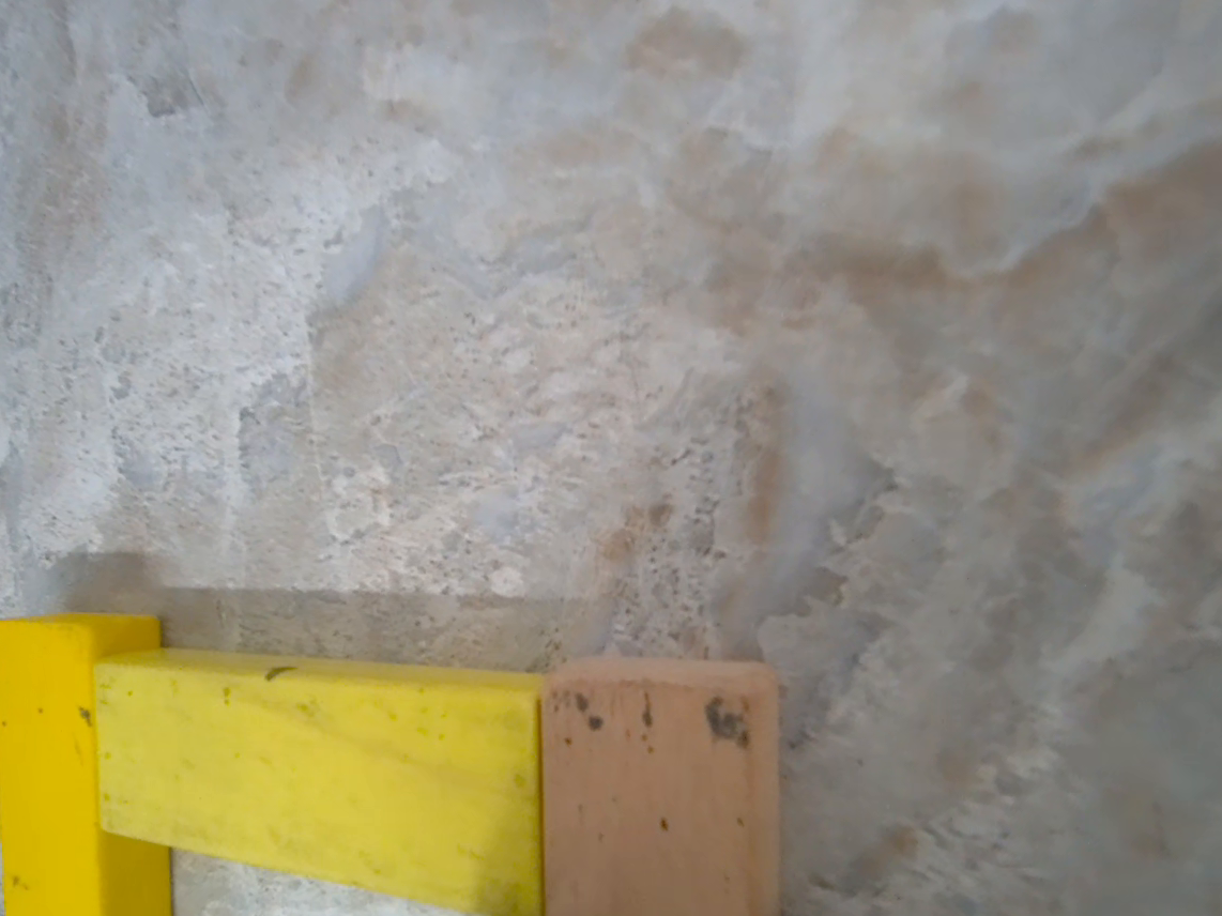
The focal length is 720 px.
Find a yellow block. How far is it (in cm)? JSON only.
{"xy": [82, 881], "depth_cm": 13.3}
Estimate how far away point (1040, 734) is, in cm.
8.5
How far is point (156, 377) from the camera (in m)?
0.14
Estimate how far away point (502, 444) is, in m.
0.11
